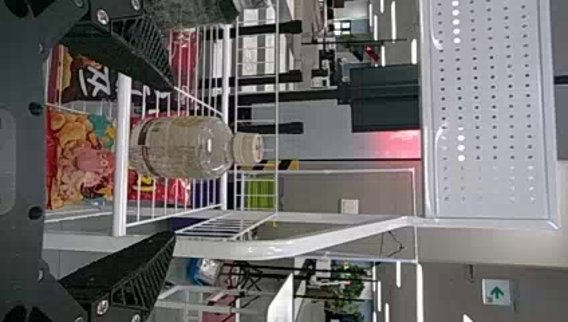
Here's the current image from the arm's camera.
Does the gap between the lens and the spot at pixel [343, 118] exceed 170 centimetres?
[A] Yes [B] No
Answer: [A]
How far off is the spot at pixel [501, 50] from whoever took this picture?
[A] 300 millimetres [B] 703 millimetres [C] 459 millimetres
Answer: [C]
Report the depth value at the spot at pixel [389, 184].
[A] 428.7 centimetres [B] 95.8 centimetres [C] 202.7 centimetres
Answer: [C]
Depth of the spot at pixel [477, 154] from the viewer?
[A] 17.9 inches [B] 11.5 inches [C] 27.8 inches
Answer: [A]
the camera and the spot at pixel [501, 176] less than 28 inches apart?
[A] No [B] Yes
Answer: [B]
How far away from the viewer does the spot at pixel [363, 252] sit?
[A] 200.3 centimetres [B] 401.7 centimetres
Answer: [A]
